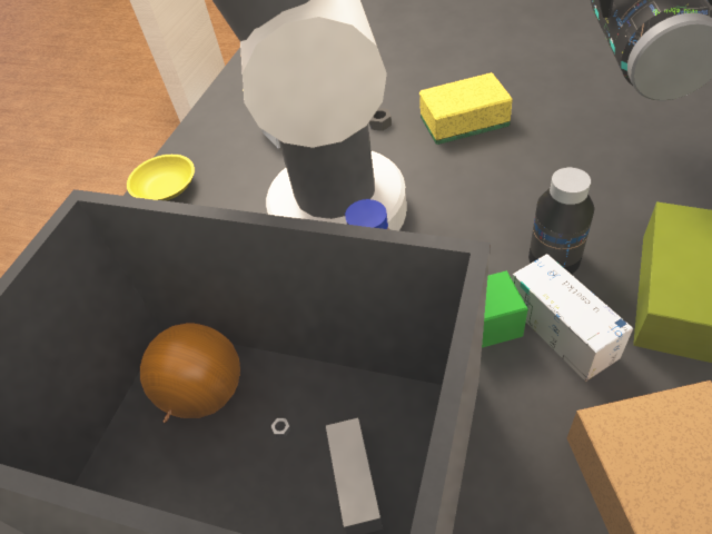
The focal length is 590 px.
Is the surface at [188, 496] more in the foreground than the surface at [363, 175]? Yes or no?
yes
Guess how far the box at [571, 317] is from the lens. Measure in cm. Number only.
45.6
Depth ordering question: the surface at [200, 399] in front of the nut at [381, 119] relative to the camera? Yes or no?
yes
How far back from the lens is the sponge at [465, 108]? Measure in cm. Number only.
65.4
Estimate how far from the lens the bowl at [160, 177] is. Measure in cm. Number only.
69.3
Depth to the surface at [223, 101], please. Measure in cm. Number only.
78.7
